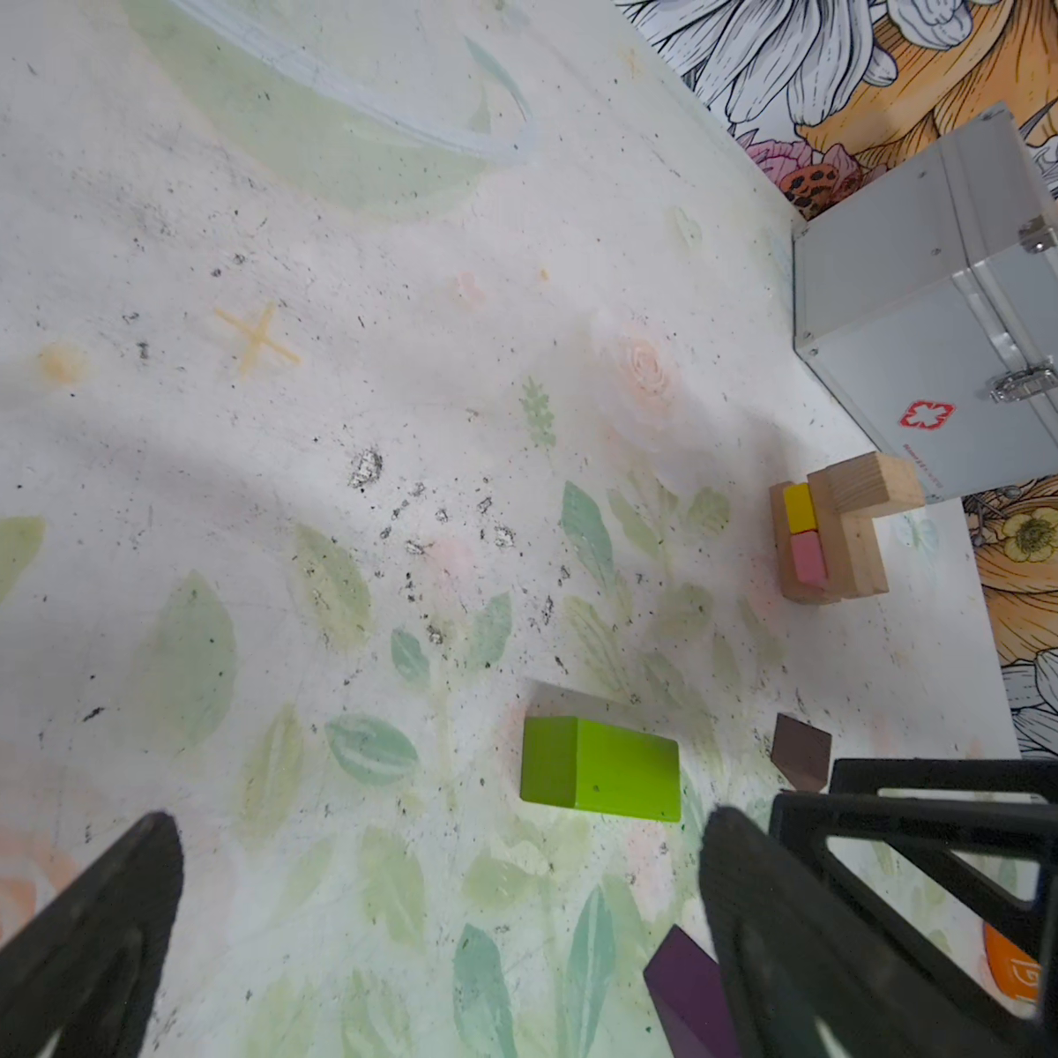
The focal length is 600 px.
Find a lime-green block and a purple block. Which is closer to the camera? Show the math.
Lime-green block: pixel (592, 765), depth ≈ 21.8 cm
Purple block: pixel (681, 975), depth ≈ 24.5 cm
Depths: 21.8 < 24.5
Closer: lime-green block
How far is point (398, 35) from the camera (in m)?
0.310
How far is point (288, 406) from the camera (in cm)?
21.7
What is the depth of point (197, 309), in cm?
20.7
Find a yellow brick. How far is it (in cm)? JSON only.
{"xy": [798, 501], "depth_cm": 38.8}
